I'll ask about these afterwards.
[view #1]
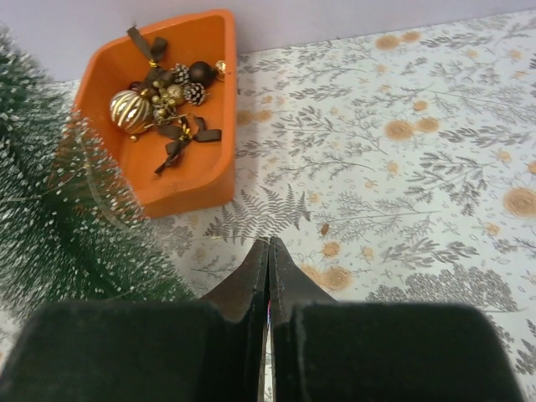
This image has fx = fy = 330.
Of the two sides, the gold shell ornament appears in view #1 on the left.
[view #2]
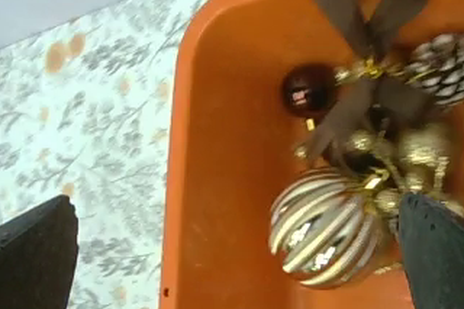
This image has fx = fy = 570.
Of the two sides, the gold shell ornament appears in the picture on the right.
